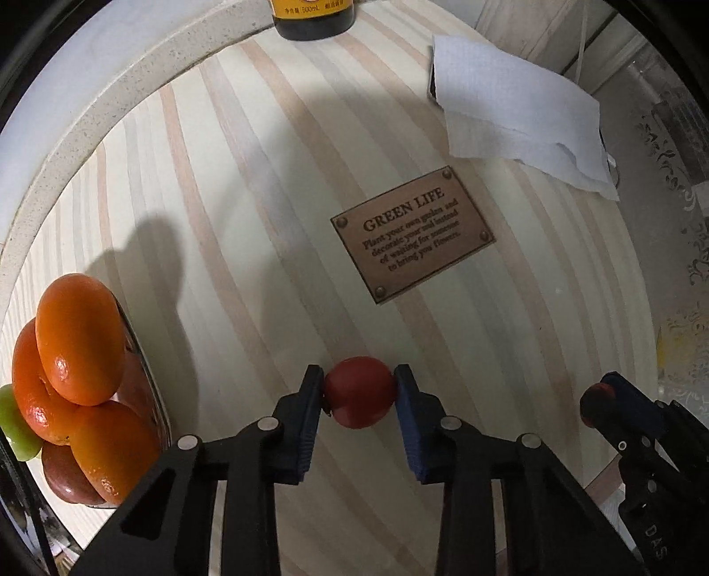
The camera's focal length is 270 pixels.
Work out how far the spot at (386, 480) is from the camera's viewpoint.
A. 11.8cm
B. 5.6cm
A.
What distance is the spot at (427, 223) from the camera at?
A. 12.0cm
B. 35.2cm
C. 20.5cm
A.
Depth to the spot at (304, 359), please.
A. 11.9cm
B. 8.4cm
A.
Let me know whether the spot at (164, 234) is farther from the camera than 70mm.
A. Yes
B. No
A.
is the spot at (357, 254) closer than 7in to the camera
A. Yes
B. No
A.
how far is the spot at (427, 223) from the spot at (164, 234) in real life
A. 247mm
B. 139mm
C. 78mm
B.
